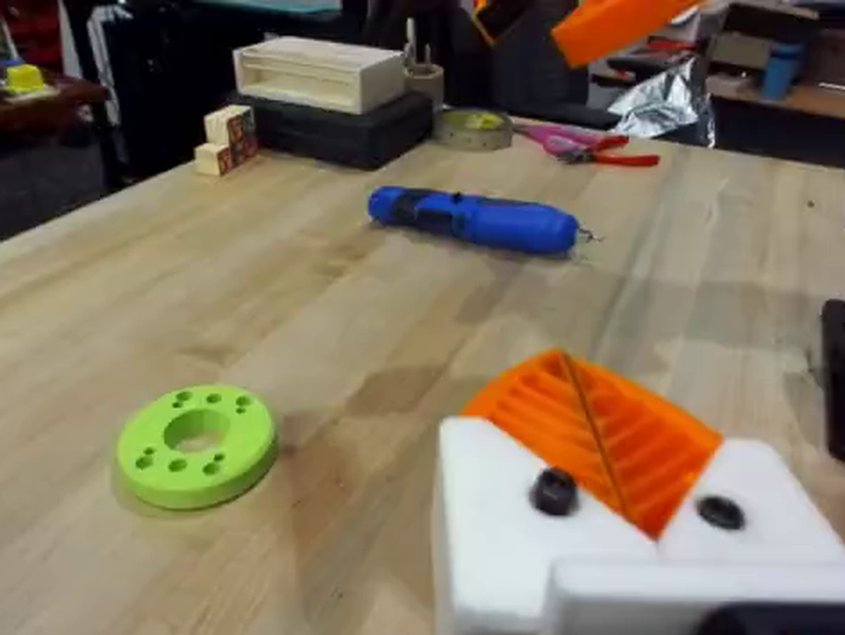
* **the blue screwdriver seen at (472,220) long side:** 0.209 m
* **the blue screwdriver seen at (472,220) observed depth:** 0.609 m
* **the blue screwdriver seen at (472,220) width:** 0.045 m
